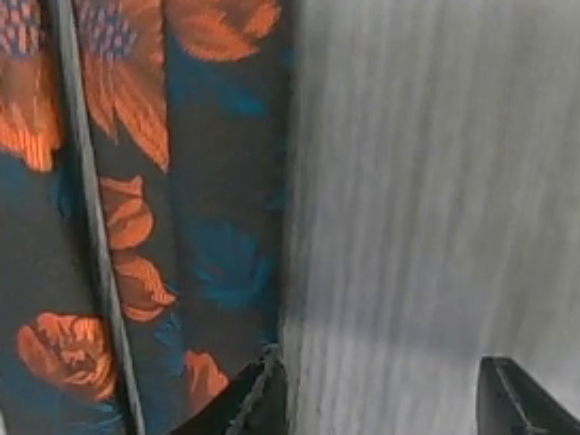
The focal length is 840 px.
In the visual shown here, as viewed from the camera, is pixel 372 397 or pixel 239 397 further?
pixel 372 397

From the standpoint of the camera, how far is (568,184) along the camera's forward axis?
5.03 inches

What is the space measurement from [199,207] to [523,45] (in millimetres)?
64

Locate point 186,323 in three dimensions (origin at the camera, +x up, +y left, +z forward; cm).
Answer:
(-2.1, 2.0, 16.6)

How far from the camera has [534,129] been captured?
0.126m

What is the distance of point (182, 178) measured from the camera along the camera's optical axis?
151mm

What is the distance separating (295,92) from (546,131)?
41 mm

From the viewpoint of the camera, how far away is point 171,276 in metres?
0.162

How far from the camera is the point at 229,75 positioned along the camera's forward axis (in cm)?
13.9

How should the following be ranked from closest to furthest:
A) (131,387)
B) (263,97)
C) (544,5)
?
(544,5)
(263,97)
(131,387)

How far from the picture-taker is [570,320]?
0.138 m

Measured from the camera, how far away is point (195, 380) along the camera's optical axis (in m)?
0.172

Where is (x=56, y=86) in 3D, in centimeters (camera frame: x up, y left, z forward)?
(2.3, 4.0, 15.4)

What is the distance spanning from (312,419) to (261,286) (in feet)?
0.105

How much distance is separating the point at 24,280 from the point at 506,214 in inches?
3.94

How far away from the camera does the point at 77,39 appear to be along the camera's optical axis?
5.86 inches

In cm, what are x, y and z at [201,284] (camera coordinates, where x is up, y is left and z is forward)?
(-1.3, 1.6, 16.0)

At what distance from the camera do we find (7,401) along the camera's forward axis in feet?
0.649

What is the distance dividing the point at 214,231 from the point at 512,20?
6.5cm

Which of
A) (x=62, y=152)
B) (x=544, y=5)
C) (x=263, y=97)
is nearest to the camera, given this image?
(x=544, y=5)

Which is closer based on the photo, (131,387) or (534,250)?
(534,250)

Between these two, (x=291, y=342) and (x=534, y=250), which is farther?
(x=291, y=342)

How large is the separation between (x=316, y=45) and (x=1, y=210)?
0.248 ft
